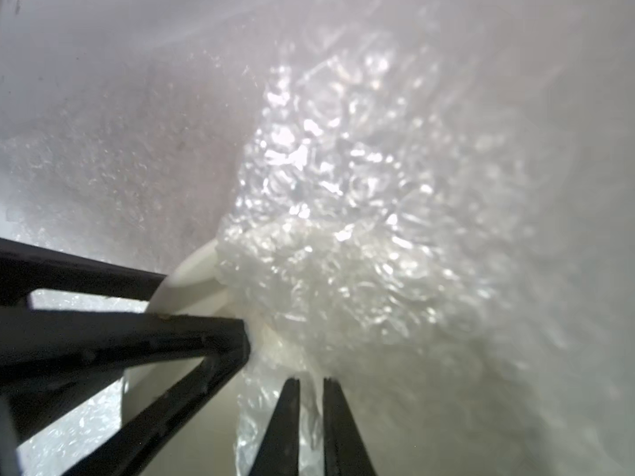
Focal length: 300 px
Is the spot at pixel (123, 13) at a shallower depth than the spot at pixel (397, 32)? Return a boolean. false
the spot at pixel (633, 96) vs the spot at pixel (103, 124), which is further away the spot at pixel (103, 124)
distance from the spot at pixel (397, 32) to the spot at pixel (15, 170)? 23.9 cm
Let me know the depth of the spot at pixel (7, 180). 18.6 cm
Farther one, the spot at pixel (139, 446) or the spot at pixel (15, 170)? the spot at pixel (15, 170)
